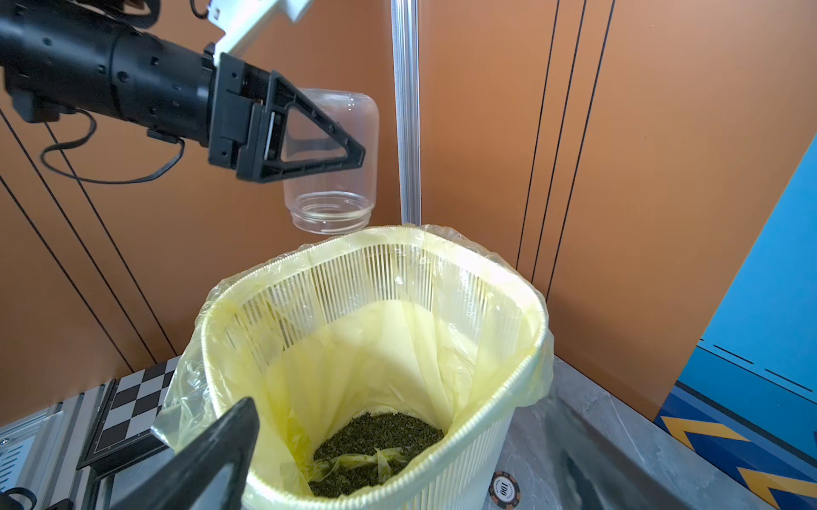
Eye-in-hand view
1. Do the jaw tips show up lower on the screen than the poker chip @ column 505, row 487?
No
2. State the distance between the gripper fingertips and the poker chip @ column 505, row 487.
About 40.6 centimetres
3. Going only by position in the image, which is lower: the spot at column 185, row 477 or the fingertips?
The spot at column 185, row 477
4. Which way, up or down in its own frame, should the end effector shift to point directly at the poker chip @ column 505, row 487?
Down
